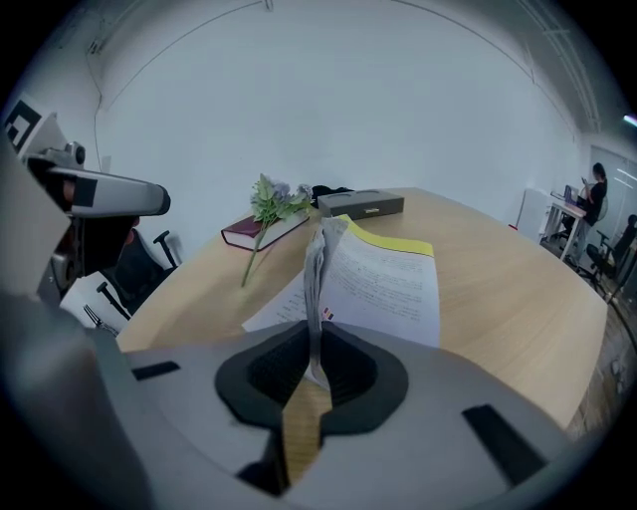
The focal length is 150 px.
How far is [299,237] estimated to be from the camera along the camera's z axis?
0.37 m

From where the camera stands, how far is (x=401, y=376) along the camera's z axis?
0.154 feet

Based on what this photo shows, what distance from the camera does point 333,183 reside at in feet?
2.67

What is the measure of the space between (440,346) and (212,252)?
50.0cm

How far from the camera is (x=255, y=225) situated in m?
0.36

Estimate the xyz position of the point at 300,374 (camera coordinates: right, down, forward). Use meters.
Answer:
(-0.013, 0.087, 0.087)

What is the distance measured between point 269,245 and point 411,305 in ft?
1.02

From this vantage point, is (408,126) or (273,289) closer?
(273,289)

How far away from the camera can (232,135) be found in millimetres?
647

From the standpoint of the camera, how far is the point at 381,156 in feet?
2.41

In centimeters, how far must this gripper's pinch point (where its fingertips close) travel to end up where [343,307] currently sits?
6.8

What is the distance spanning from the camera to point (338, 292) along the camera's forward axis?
0.18 m

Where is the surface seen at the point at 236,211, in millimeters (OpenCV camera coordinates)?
(-520, -240, 866)

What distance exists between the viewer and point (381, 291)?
173mm

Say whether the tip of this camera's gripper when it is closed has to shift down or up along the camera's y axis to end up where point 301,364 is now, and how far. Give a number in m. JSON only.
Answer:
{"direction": "down", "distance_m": 0.026}

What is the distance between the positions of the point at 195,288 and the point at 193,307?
0.189ft

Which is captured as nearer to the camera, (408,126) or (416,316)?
(416,316)

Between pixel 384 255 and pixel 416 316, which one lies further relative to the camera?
pixel 384 255

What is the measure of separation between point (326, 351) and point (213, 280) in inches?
10.65

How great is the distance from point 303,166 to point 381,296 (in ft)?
2.63

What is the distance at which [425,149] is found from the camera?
0.70m

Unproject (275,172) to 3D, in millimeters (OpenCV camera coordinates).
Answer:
(-244, -430, 771)

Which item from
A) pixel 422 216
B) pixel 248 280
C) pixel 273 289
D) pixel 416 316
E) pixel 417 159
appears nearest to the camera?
pixel 416 316

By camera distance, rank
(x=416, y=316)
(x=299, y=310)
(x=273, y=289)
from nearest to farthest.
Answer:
(x=416, y=316), (x=299, y=310), (x=273, y=289)

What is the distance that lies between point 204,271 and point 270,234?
17.5 cm

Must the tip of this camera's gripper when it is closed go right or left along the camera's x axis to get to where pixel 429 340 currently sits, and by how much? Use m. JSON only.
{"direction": "right", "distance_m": 0.110}

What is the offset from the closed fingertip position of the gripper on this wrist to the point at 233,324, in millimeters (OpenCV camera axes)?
(-105, 45, 63)
